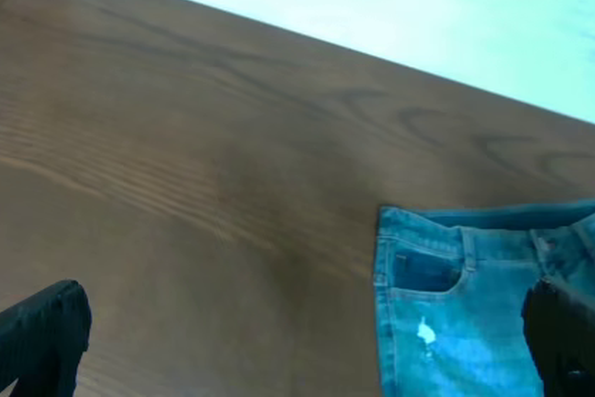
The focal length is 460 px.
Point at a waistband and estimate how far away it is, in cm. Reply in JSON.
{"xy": [501, 234], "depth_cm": 55.8}
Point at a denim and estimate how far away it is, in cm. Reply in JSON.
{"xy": [462, 259], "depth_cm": 53.2}
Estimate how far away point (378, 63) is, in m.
0.697
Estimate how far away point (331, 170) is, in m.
0.579
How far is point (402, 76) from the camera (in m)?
0.689
